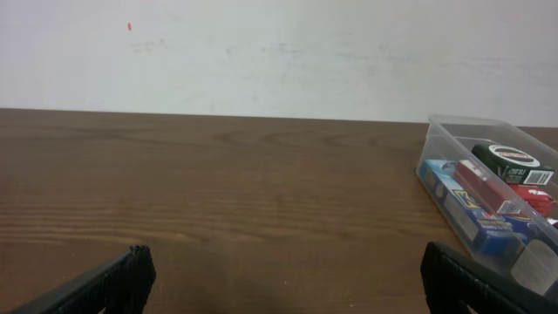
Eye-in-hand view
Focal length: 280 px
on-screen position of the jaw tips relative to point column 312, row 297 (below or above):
above
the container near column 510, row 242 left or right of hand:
right
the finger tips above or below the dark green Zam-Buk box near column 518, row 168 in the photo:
below
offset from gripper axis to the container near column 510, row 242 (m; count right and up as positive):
[0.247, -0.141]
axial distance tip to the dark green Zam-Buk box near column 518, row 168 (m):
0.223
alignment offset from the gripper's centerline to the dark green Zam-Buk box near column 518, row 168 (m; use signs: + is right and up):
[0.283, -0.086]
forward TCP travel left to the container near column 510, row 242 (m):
0.159
